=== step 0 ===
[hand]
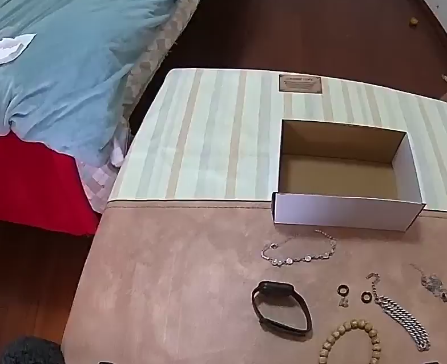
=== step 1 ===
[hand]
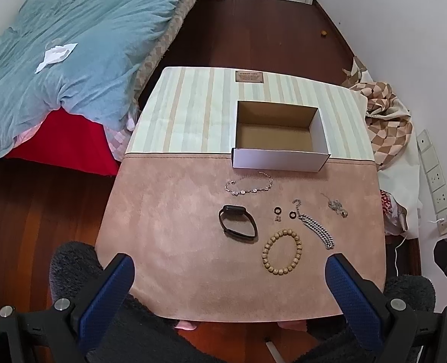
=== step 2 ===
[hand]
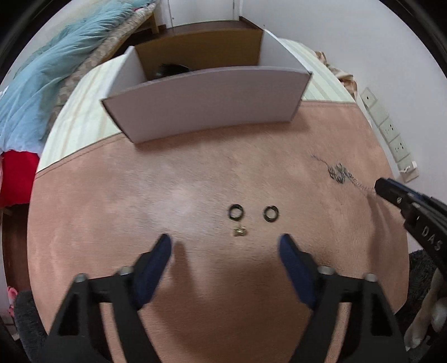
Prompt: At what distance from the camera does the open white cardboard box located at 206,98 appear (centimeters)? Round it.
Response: 13 cm

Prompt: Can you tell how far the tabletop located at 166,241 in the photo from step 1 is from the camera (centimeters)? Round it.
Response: 40 cm

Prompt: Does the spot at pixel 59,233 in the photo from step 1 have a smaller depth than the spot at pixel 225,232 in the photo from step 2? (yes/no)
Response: no

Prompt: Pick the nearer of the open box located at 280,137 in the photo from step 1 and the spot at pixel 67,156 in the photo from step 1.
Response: the open box located at 280,137 in the photo from step 1

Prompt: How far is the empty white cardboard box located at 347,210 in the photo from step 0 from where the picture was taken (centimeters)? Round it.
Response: 40 cm

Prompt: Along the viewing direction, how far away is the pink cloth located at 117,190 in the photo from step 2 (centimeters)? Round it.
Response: 15 cm

